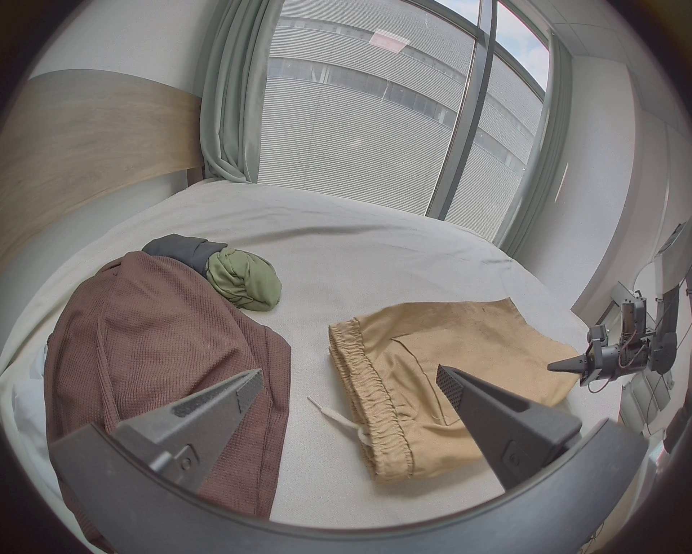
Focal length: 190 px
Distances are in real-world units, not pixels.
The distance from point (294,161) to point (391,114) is 0.70 m.
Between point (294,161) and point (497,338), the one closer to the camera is point (497,338).
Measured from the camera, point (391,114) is 0.95 m away.
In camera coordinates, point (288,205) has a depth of 0.67 m.
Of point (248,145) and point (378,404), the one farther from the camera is point (248,145).
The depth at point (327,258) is 0.40 m.
